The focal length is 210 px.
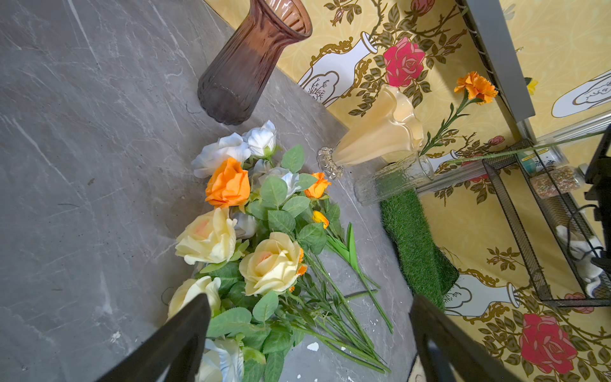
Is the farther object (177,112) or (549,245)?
(549,245)

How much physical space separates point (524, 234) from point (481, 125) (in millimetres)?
352

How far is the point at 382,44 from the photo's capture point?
552 mm

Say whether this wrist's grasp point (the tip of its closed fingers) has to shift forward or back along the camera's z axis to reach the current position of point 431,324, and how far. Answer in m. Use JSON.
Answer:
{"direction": "back", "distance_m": 0.020}

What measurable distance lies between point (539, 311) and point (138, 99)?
3.465 feet

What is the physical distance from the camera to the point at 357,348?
16.94 inches

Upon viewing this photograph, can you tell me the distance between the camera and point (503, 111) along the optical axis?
670mm

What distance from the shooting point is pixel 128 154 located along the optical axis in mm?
293

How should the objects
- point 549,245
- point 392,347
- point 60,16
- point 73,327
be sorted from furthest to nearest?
point 549,245
point 392,347
point 60,16
point 73,327

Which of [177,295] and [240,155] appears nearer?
[177,295]

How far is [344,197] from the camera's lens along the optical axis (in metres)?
0.585

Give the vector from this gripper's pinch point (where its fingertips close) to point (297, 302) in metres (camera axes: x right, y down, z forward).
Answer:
(-0.016, 0.124, 0.243)

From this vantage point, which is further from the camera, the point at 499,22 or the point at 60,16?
the point at 499,22

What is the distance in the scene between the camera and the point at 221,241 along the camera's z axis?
24.6cm

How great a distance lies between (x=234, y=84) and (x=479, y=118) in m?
0.774

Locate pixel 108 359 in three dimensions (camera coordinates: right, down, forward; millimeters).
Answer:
(-205, 169, 220)

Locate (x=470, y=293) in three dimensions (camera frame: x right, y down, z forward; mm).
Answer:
(562, 348, 731)

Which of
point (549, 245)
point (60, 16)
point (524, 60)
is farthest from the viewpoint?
point (549, 245)

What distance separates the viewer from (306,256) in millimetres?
414

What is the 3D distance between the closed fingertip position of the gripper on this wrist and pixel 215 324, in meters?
0.191

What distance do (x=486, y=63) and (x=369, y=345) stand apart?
65.9cm

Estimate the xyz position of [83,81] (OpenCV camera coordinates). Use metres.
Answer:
(-0.303, -0.132, 0.288)

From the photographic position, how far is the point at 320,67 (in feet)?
2.009

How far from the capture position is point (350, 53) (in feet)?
1.887

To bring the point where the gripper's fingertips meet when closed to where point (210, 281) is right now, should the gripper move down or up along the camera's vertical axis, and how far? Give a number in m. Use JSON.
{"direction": "down", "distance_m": 0.057}

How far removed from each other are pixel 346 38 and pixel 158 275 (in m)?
0.610

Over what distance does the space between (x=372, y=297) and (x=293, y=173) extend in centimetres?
36.0
